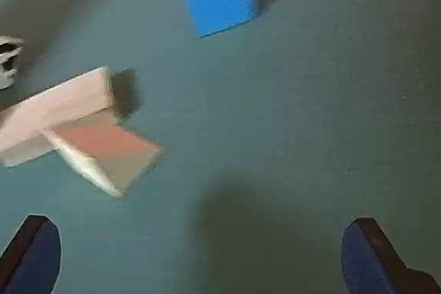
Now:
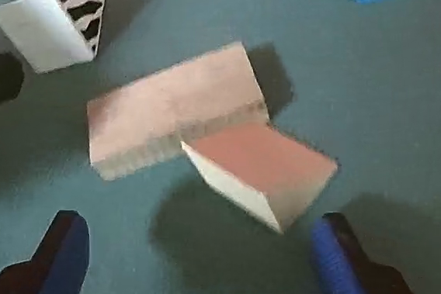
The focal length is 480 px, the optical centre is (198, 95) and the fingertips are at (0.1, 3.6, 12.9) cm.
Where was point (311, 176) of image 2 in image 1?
[140, 158]
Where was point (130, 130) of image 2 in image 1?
[23, 130]
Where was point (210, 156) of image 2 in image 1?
[72, 144]
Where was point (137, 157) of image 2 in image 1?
[28, 148]
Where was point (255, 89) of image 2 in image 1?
[109, 98]
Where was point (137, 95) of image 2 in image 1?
[31, 106]
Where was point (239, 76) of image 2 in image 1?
[99, 89]
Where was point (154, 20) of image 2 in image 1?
[56, 56]
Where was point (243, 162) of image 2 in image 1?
[94, 149]
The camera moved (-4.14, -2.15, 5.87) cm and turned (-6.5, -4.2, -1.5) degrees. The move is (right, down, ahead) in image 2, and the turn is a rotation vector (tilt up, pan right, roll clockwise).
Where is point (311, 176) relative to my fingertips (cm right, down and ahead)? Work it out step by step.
Same point in image 1: (140, 158)
Lens distortion: small
Without the rotation = (140, 158) rotated by (6.5, 4.2, 1.5) degrees = (175, 102)
Parallax in x = 175 − 311 = -136 px
Pixels from centre = 175 − 198 = -23 px
Depth = (focal length × move right − pixels from centre × move ahead) / parallax = (480 × (-4.14) − (-23) × 5.87) / (-136) = (-1987.2 − (-135.01)) / (-136) = -1852.19 / (-136) = 13.6 cm
Right of the camera = (x − centre x) × depth / focal length = (311 − 198) × 13.6 / 480 = 3.2 cm
Down from the camera = (y − centre y) × depth / focal length = (176 − 95) × 13.6 / 480 = 2.3 cm
Offset = (right, down, depth) − fingertips = (3.2, 2.3, 13.6) − (0.1, 3.6, 12.9) = (3.1, -1.3, 0.7) cm
Between the fingers? maybe
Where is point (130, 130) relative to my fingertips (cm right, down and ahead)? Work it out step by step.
Same point in image 1: (23, 130)
Lens distortion: too large to triangulate
Depth by eye ≈ 15.3 cm
Right of the camera = (x − centre x) × depth / focal length = (130 − 198) × 15.3 / 480 = -2.2 cm
Down from the camera = (y − centre y) × depth / focal length = (130 − 95) × 15.3 / 480 = 1.1 cm
Offset = (right, down, depth) − fingertips = (-2.2, 1.1, 15.3) − (0.1, 3.6, 12.9) = (-2.3, -2.5, 2.4) cm
Between the fingers? no
